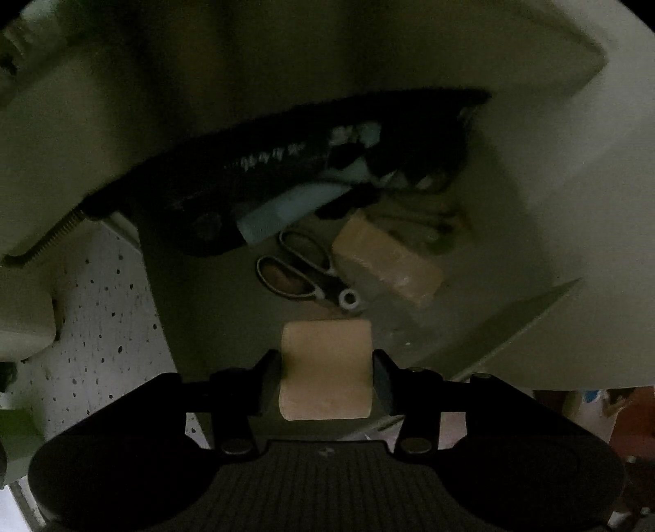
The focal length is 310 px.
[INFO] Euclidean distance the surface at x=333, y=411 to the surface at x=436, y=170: 35 cm
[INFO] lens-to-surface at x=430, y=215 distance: 38 cm
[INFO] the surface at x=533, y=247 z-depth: 33 cm
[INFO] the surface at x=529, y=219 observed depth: 33 cm
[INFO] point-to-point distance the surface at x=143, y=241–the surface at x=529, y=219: 45 cm
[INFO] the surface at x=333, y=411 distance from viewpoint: 12 cm
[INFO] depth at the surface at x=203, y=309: 32 cm
